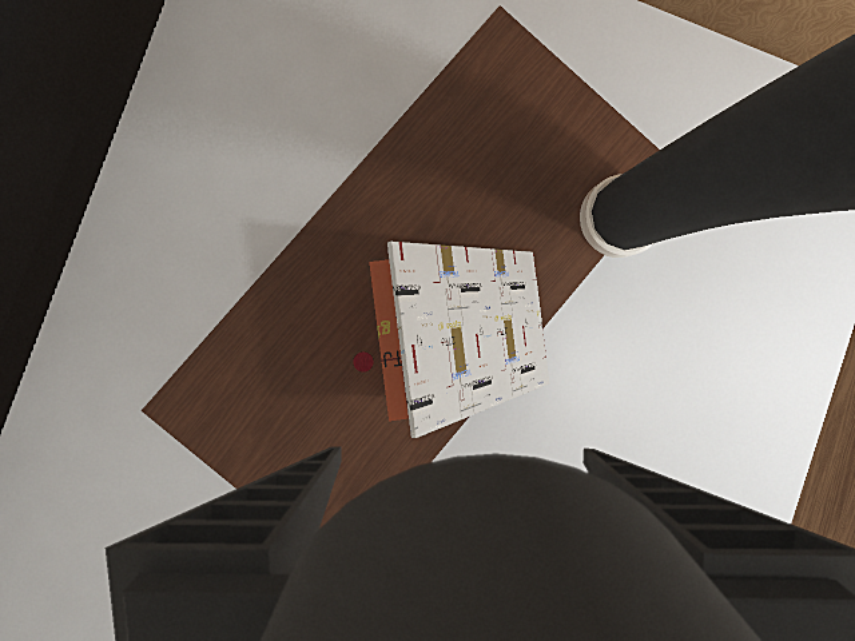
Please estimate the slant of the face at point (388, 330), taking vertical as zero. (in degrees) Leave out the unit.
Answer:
90
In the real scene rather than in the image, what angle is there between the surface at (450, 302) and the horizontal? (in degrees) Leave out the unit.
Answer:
46
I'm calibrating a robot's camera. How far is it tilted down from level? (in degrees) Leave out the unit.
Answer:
86
